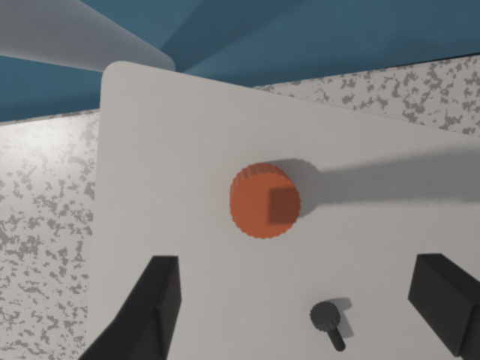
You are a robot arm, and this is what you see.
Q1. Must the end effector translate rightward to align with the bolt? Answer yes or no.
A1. Yes

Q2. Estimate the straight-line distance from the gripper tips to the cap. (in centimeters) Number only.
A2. 5.6

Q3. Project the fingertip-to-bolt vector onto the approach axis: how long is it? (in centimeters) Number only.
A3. 5.9

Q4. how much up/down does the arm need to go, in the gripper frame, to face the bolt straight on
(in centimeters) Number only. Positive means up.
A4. -7.8

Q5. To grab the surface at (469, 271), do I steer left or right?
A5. right

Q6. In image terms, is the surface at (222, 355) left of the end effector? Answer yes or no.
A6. Yes

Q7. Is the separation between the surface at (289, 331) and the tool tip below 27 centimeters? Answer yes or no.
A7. Yes

